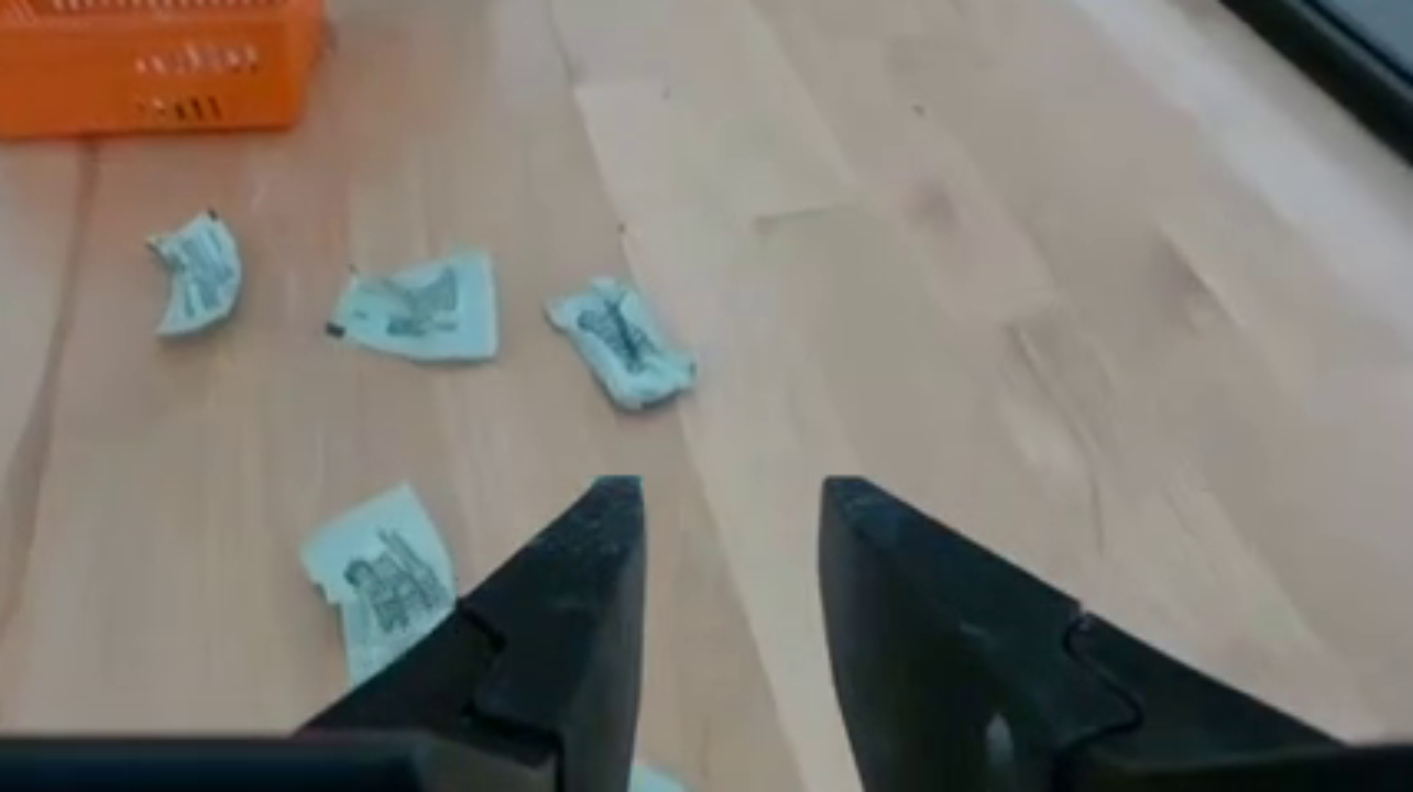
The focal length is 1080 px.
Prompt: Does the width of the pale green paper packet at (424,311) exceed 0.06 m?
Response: no

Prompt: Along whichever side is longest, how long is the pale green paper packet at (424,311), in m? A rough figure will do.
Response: I make the pale green paper packet at (424,311) about 0.05 m.

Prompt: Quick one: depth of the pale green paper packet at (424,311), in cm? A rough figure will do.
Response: 35 cm, roughly.

